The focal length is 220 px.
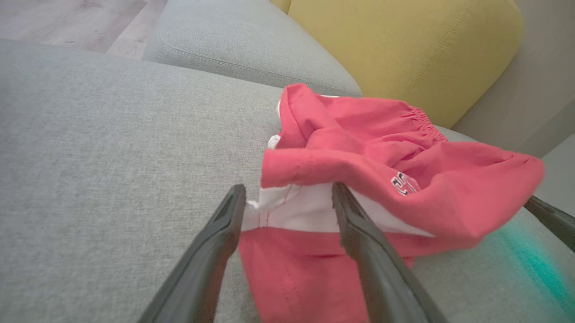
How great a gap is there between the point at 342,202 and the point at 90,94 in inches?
8.82

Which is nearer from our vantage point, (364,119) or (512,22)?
(364,119)

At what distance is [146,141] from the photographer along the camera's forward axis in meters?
0.159

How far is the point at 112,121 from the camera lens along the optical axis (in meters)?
0.164

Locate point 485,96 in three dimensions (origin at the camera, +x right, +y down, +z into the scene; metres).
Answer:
(0.608, -0.230, 0.648)

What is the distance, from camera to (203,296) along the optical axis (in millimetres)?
61

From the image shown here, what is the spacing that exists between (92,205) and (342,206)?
131mm

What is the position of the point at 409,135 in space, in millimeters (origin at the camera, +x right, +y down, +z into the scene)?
(138, -40, 247)

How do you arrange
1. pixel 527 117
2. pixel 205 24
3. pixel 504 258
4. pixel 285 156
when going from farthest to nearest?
pixel 527 117, pixel 205 24, pixel 504 258, pixel 285 156

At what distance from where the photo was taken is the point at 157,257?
11.0 cm

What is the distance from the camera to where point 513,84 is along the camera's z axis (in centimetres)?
58.9

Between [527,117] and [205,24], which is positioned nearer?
[205,24]

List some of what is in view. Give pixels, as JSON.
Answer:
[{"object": "half-hidden hem", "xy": [292, 208]}]

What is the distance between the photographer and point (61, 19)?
40.68 inches

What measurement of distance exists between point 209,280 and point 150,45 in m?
0.541

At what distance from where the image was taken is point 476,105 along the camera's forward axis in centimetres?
66.9

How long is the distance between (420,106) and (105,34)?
4.800 feet

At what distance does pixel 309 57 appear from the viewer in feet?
1.902
